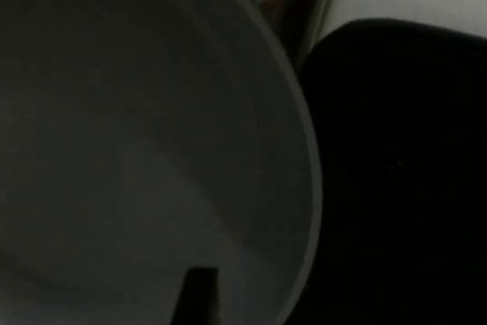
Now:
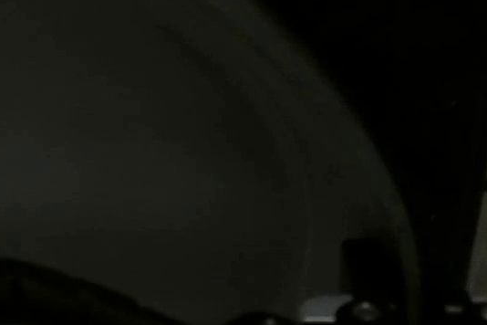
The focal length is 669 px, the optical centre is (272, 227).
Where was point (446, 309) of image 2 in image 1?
on the gripper
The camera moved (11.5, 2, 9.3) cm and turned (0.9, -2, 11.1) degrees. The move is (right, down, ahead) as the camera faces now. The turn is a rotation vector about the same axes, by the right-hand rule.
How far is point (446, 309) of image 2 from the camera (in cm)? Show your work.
Same point in image 1: it moves with the camera, so can't triangulate
Estimated depth ≈ 13.7 cm
